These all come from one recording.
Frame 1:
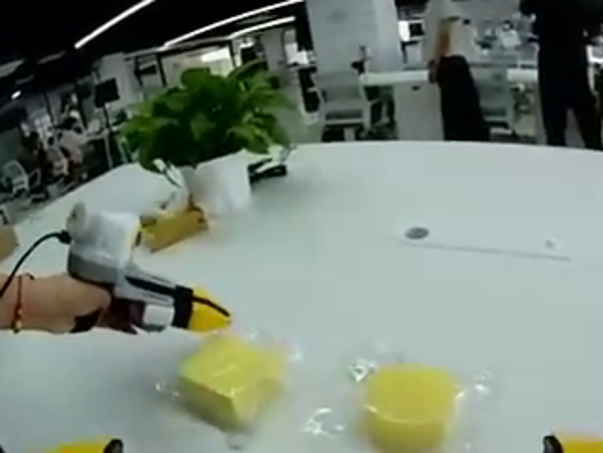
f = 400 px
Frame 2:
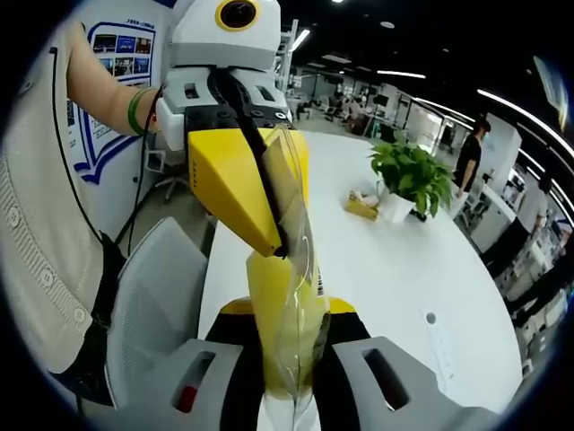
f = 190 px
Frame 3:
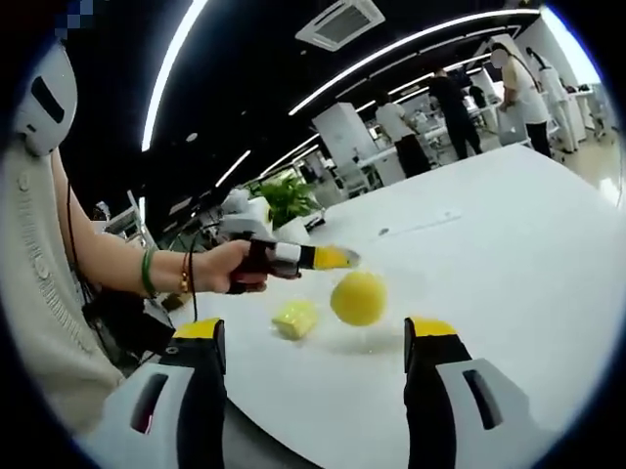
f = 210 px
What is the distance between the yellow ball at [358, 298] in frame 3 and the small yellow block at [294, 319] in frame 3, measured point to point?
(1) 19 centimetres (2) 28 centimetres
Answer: (1)
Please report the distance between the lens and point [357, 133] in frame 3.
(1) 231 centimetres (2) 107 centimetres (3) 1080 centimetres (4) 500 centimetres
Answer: (4)
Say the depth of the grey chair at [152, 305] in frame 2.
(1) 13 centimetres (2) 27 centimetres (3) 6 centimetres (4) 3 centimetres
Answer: (2)
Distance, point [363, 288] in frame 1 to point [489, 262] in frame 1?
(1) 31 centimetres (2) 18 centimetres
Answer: (2)
